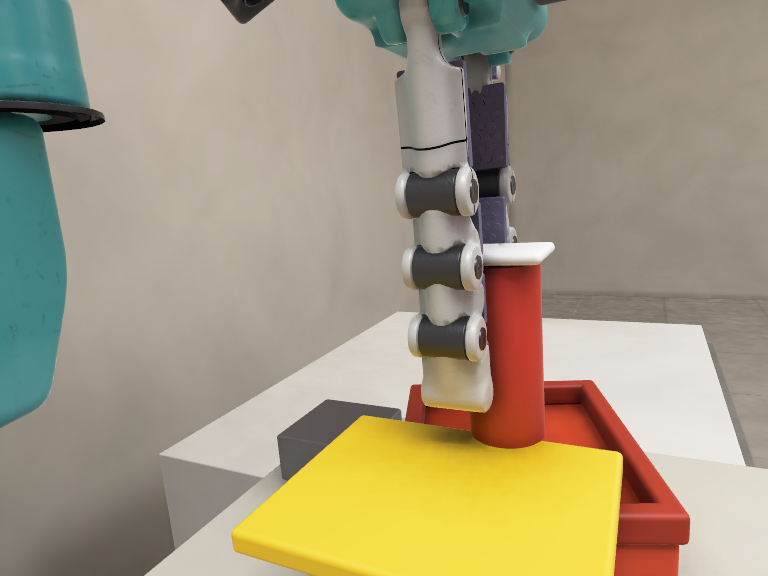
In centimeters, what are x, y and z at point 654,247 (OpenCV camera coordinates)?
(176.0, -26.4, 347.6)

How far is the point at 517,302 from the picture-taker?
184 millimetres

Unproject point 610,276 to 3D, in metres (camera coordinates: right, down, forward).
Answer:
(1.539, -0.078, 3.630)

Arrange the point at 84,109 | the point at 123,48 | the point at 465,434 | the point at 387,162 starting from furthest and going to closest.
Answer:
the point at 387,162 → the point at 123,48 → the point at 84,109 → the point at 465,434

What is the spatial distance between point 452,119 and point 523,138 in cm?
378.1

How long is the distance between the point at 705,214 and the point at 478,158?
369.0 cm

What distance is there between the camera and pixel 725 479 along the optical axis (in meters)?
0.275

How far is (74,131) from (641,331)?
44.23 inches

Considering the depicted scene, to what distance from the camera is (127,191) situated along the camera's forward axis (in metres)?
1.026

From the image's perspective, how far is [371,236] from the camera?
1936 millimetres

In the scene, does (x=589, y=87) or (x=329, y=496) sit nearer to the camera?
(x=329, y=496)

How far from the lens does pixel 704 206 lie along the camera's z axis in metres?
3.307

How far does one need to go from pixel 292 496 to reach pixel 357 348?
0.928 metres

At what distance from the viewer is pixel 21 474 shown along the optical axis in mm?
862

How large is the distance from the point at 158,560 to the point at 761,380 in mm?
2218

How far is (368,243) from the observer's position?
191.6 centimetres

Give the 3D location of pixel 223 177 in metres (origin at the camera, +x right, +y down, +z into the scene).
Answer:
(-0.377, -0.260, 1.256)

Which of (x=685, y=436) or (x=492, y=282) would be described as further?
(x=685, y=436)

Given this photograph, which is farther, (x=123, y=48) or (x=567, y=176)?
(x=567, y=176)

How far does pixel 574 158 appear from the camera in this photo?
3.574m

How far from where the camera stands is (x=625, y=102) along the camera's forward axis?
3376mm

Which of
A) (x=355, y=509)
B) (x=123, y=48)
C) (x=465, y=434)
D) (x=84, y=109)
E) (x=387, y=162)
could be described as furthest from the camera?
(x=387, y=162)

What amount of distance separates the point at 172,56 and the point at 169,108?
0.110 m
